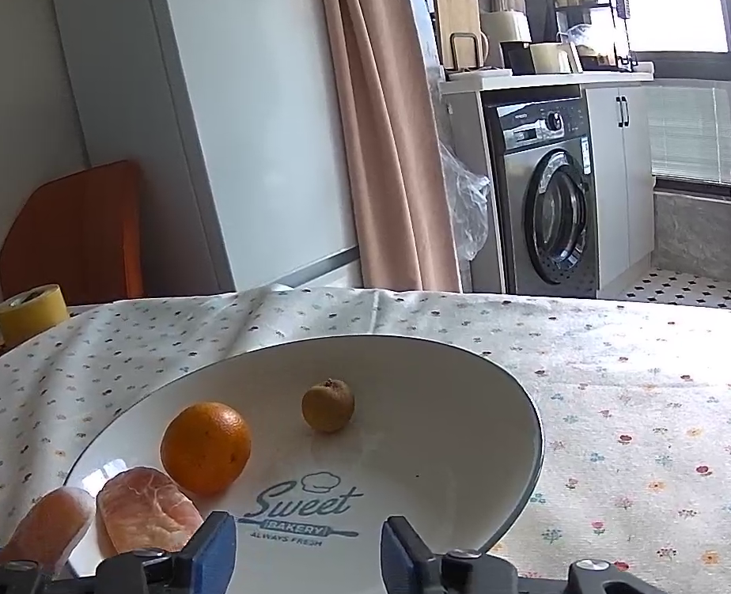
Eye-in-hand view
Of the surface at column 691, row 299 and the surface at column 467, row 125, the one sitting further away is the surface at column 691, row 299.
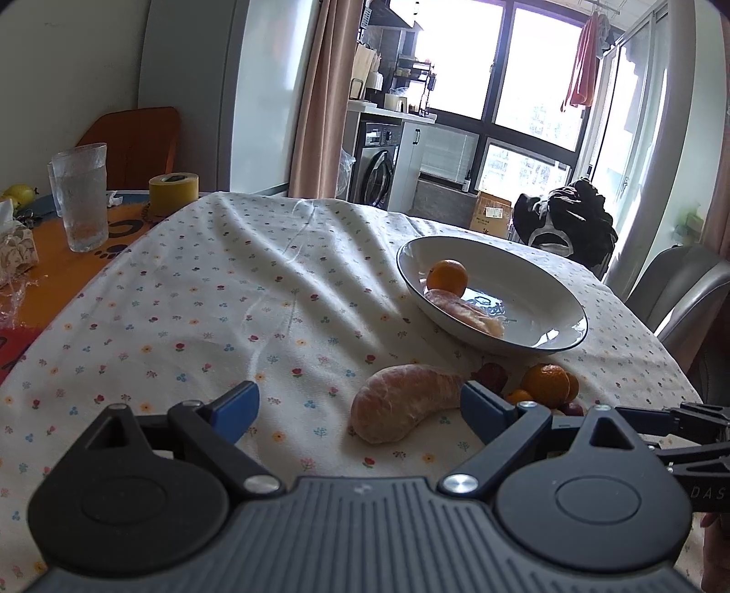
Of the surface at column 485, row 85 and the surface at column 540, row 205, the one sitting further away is the surface at column 485, row 85.
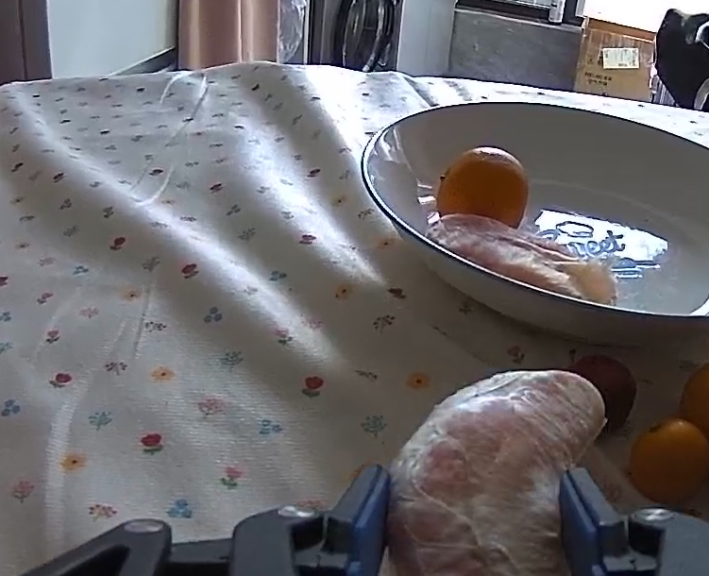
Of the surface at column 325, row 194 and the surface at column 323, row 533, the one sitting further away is the surface at column 325, row 194.
